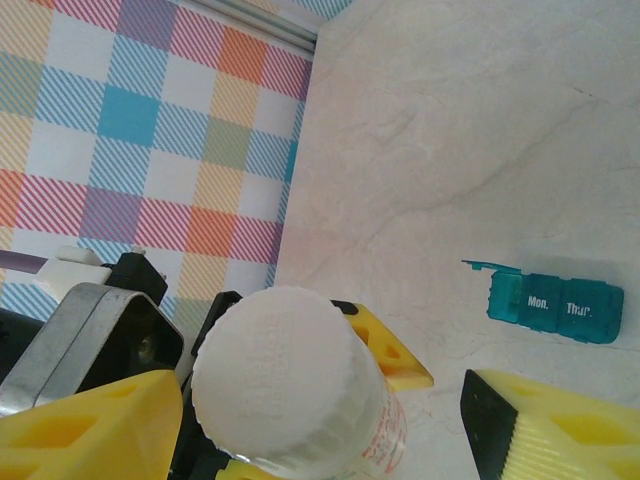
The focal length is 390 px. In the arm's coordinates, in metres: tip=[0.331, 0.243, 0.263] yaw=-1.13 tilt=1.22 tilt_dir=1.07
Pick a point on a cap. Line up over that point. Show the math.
Cap: pixel (275, 365)
Spot straight below the gripper: (321, 389)
Offset right in the picture ~ 0.004 m
Offset up in the picture ~ 0.005 m
Picture right, in the arm's axes = (cos(yaw), sin(yaw)) = (cos(-1.13), sin(-1.13)) = (0.427, -0.904)
Picture up, in the arm's axes = (-sin(yaw), cos(yaw)) = (0.904, 0.427)
Move = offset right * picture right + offset up * picture up = 0.004 * (0.427, -0.904) + 0.005 * (0.904, 0.427) = (0.006, -0.001) m
Target = tip + move = (0.331, 0.243) + (0.006, -0.001) = (0.337, 0.242) m
Distance to move = sqrt(0.006**2 + (-0.001)**2) = 0.006 m
Lined up before moving (within 0.02 m)? 0.006 < 0.02, so yes
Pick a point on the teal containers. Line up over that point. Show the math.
Teal containers: pixel (555, 308)
Spot straight below the gripper: (321, 389)
Offset right in the picture ~ -0.057 m, ignoring height (the point only appears right of the landing spot because of the viewpoint)
Offset up in the picture ~ 0.057 m
Picture right, in the arm's axes = (cos(yaw), sin(yaw)) = (cos(-1.13), sin(-1.13)) = (0.427, -0.904)
Picture up, in the arm's axes = (-sin(yaw), cos(yaw)) = (0.904, 0.427)
Move = offset right * picture right + offset up * picture up = -0.057 * (0.427, -0.904) + 0.057 * (0.904, 0.427) = (0.027, 0.076) m
Target = tip + move = (0.331, 0.243) + (0.027, 0.076) = (0.358, 0.319) m
Distance to move = sqrt(0.027**2 + 0.076**2) = 0.081 m
Lined up before moving (within 0.02 m)? 0.081 >= 0.02, so no
